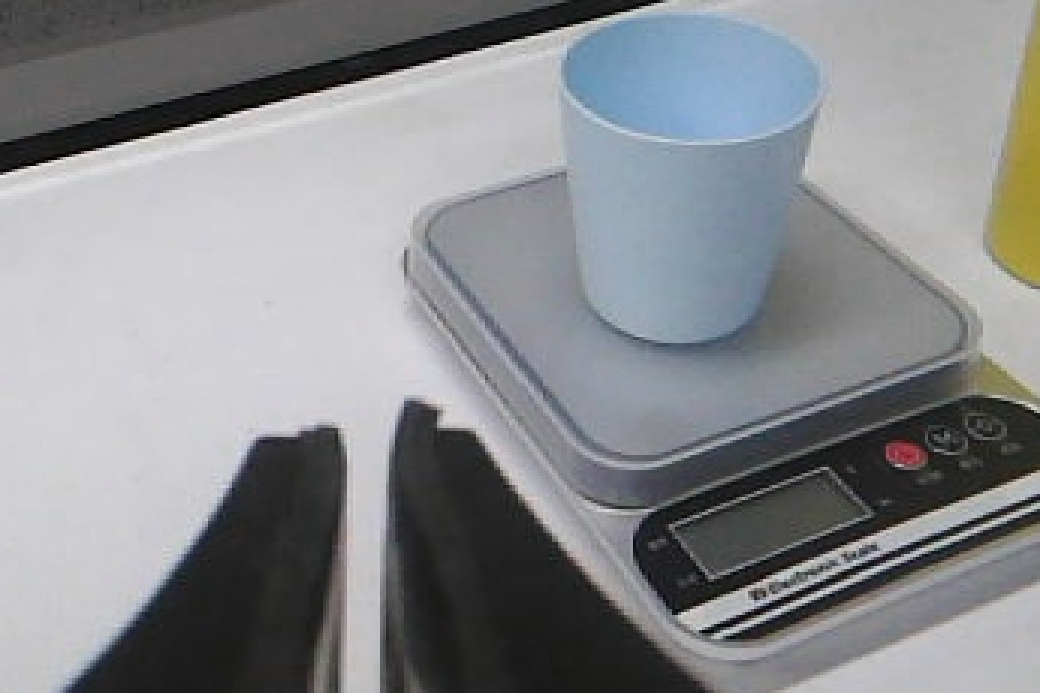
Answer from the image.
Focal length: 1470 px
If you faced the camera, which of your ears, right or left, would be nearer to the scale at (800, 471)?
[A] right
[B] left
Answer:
[B] left
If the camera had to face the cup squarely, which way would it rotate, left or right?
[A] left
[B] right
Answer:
[B] right
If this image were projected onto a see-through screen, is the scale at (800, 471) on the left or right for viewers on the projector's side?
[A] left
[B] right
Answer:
[B] right
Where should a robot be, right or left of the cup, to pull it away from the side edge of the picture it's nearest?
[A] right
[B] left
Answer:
[B] left
